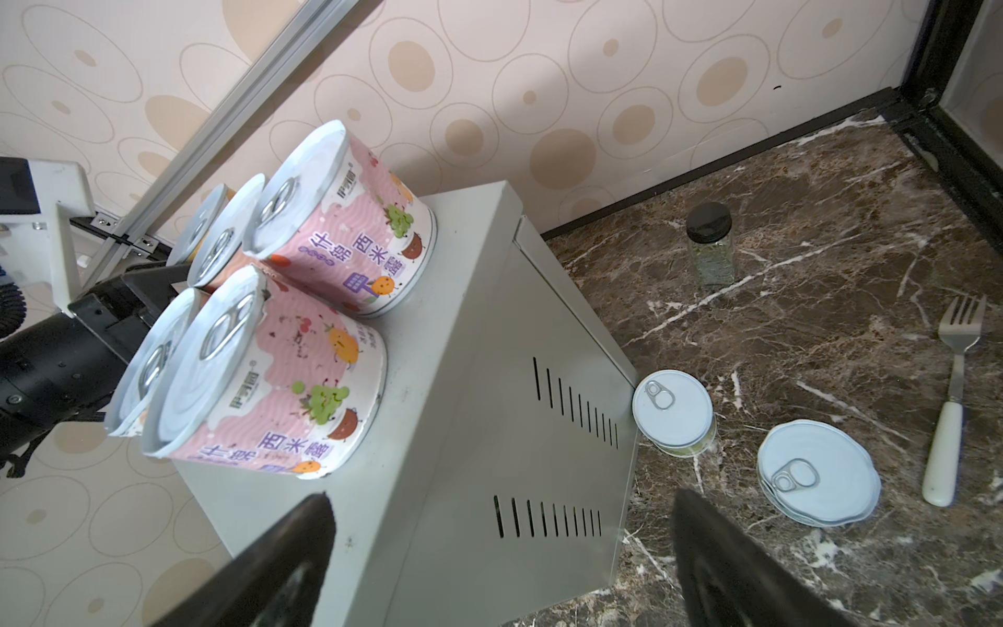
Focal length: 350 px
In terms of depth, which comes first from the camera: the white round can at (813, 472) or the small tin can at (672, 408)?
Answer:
the white round can
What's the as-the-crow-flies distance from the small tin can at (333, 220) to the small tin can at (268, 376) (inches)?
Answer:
about 2.5 inches
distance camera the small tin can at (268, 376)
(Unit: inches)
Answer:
about 5.0 inches
